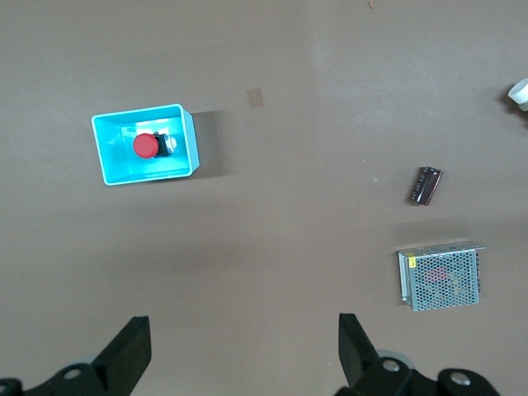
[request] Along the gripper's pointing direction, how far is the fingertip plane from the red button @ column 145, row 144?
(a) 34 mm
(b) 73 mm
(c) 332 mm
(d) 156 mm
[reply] c
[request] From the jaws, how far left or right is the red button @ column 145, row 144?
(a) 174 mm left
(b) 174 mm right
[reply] a
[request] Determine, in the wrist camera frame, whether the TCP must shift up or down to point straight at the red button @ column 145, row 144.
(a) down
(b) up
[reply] b
